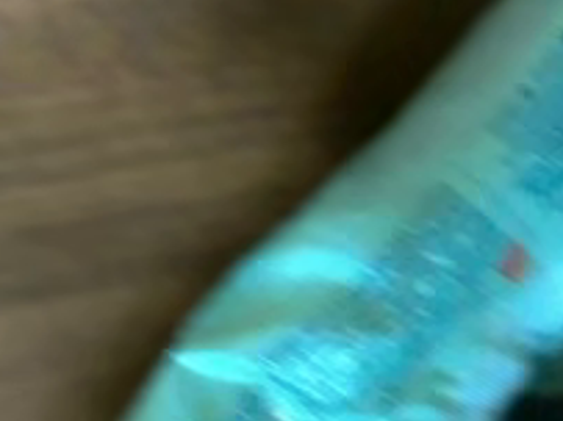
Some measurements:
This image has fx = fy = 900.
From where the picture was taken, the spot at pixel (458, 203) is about 13.4 cm away.
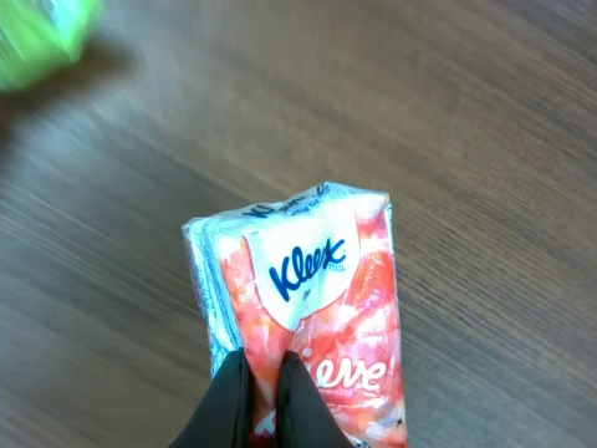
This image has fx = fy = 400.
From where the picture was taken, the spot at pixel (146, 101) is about 17.9 cm away.
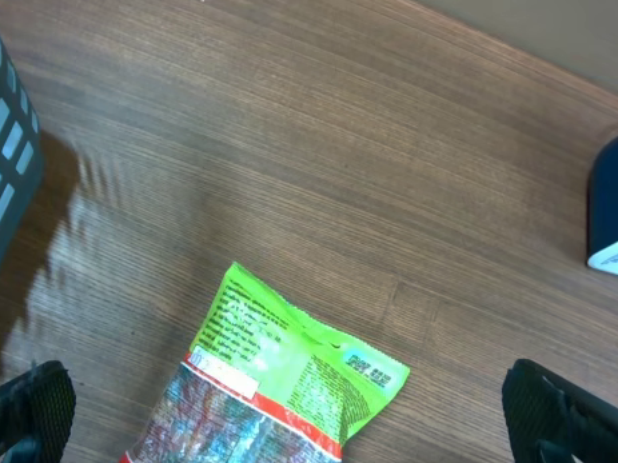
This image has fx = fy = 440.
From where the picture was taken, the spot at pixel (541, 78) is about 44.3 cm away.
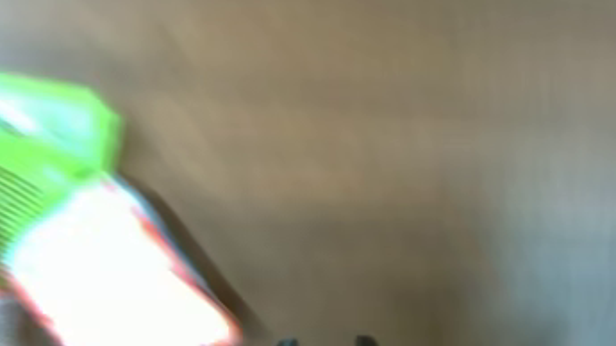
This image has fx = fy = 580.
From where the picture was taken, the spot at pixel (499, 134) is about 27.6 cm away.
